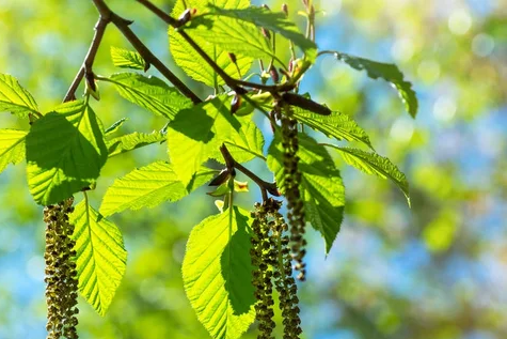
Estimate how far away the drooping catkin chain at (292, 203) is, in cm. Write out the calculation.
Edges: (284, 104), (303, 281)
Actual size: about 8.4 cm
Apparent size = sqrt((303 - 284)^2 + (281 - 104)^2) = 178 px
Focal length: about 1830 px
Distance = focal length * actual size / apparent size = 1830 * 8.4 / 178 = 86.4 cm
